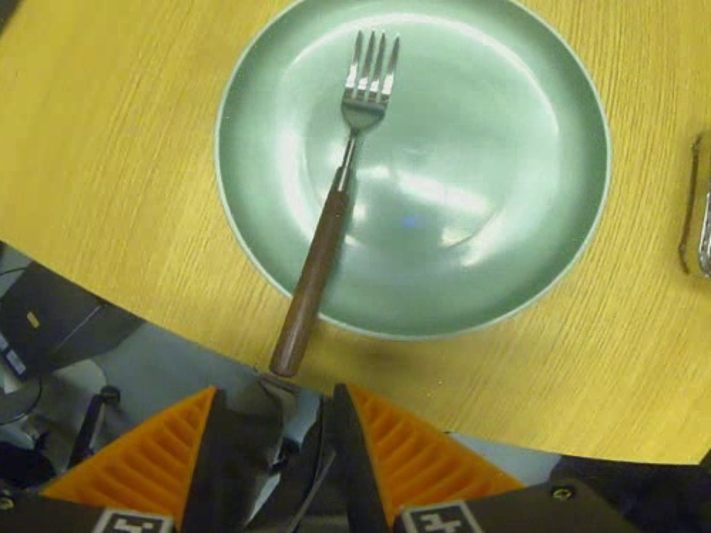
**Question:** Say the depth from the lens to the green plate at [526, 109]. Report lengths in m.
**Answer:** ~0.232 m

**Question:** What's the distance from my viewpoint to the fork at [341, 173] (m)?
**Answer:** ~0.236 m

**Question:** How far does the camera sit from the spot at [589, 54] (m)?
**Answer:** ~0.230 m

